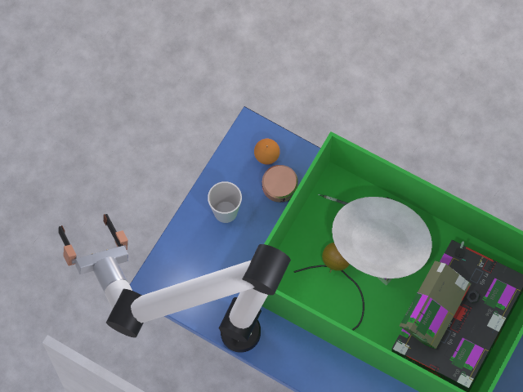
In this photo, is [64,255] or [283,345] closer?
[64,255]

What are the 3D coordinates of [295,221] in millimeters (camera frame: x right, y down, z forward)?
(80, 61, 4058)

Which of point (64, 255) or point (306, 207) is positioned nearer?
point (64, 255)

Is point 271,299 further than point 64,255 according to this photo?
Yes

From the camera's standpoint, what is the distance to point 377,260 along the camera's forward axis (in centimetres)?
388.6

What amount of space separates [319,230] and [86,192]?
1084 millimetres

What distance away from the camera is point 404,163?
16.245ft

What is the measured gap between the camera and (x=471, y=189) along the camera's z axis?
4.925m

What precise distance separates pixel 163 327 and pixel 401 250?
1083 millimetres

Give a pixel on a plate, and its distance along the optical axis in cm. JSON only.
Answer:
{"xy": [382, 237], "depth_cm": 393.0}

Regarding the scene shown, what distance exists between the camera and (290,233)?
404.9 centimetres

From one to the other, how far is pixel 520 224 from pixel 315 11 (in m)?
0.884

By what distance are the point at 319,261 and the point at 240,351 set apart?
0.935 ft

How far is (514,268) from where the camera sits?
13.188ft

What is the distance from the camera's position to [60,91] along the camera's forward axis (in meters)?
5.027

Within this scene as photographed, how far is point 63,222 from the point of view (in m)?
4.893

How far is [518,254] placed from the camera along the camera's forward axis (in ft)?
13.097

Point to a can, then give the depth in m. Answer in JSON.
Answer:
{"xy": [279, 183], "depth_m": 4.056}

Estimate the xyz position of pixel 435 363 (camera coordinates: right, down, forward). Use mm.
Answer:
(392, 379, 3881)
